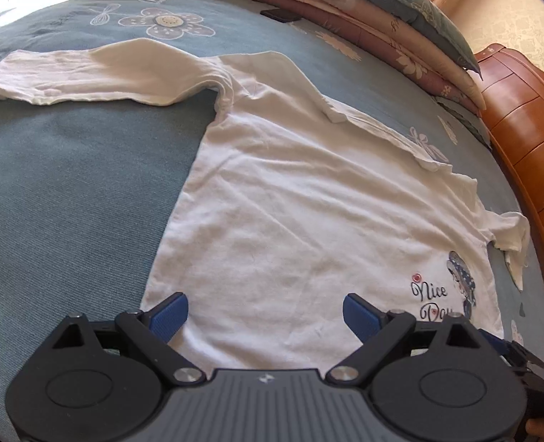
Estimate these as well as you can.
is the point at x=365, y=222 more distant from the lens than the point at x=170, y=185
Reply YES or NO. YES.
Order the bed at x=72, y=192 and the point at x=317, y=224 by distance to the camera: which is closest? For the bed at x=72, y=192 versus the point at x=317, y=224, closer to the camera is the bed at x=72, y=192.
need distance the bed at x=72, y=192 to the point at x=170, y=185 The distance of the bed at x=72, y=192 from the point at x=170, y=185 is about 72 mm.
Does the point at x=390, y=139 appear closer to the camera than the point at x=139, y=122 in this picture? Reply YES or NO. NO.
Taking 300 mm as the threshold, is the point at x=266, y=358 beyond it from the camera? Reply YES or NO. NO.
